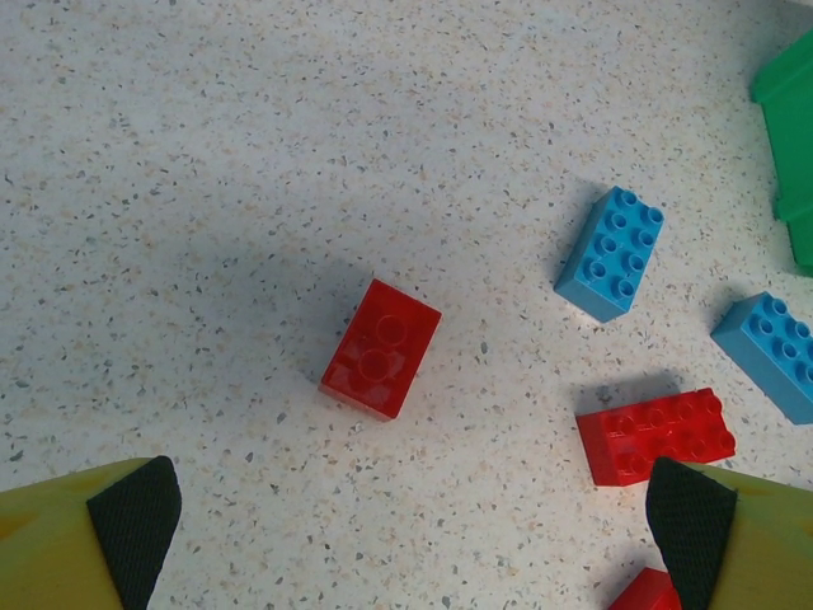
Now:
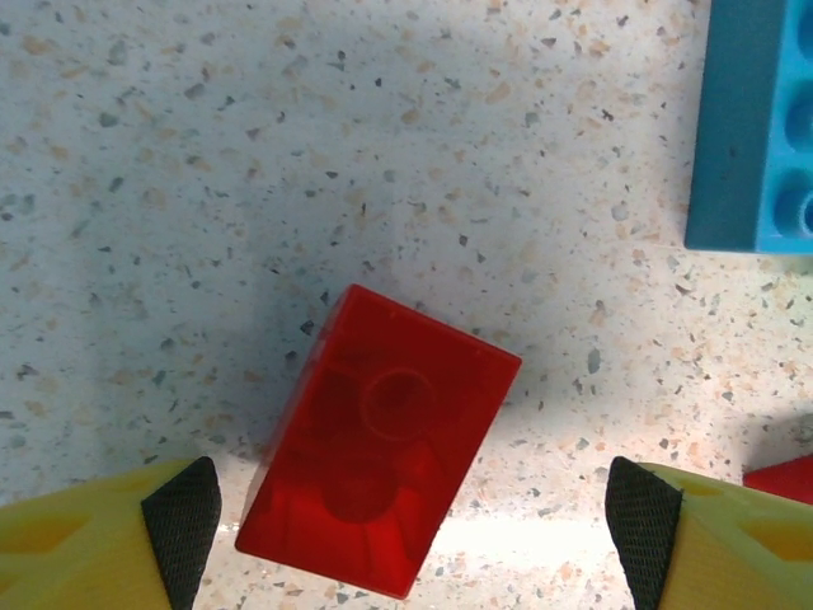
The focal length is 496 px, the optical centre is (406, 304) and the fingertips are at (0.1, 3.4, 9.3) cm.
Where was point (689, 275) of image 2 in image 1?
[525, 310]
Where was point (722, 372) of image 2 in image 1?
[551, 359]
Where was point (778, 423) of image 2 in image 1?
[588, 389]
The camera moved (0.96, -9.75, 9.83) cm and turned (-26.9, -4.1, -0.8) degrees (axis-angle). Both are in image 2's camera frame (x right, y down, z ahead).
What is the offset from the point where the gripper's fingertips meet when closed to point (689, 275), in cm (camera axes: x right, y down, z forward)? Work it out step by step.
Same point in image 1: (525, 310)
Lens distortion: small
Without the rotation = (525, 310) rotated by (26.9, 4.1, 0.8) degrees = (582, 59)
Disparity in y = 59 - 275 = -216 px
Pixels from centre = 59 - 304 = -245 px
Depth = (focal length * move down - pixels from centre * move ahead) / disparity = (496 * (-9.75) - (-245) * 9.83) / (-216) = (-4836 - (-2408.35)) / (-216) = -2427.65 / (-216) = 11.2 cm
Right of the camera = (x - centre x) * depth / focal length = (689 - 406) * 11.2 / 496 = 6.4 cm
Down from the camera = (y - centre y) * depth / focal length = (275 - 304) * 11.2 / 496 = -0.7 cm
From the fingertips = (right, down, depth) - fingertips = (6.4, -0.7, 11.2) - (0.1, 3.4, 9.3) = (6.3, -4.1, 1.9) cm
Between the fingers? no
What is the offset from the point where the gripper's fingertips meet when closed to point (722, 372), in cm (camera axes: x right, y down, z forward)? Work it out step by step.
Same point in image 1: (551, 359)
Lens distortion: small
Without the rotation = (551, 359) rotated by (26.9, 4.1, 0.8) degrees = (602, 119)
Disparity in y = 119 - 372 = -253 px
Pixels from centre = 119 - 304 = -185 px
Depth = (focal length * move down - pixels from centre * move ahead) / disparity = (496 * (-9.75) - (-185) * 9.83) / (-253) = (-4836 - (-1818.55)) / (-253) = -3017.45 / (-253) = 11.9 cm
Right of the camera = (x - centre x) * depth / focal length = (722 - 406) * 11.9 / 496 = 7.6 cm
Down from the camera = (y - centre y) * depth / focal length = (372 - 304) * 11.9 / 496 = 1.6 cm
From the fingertips = (right, down, depth) - fingertips = (7.6, 1.6, 11.9) - (0.1, 3.4, 9.3) = (7.5, -1.8, 2.6) cm
Between the fingers? no
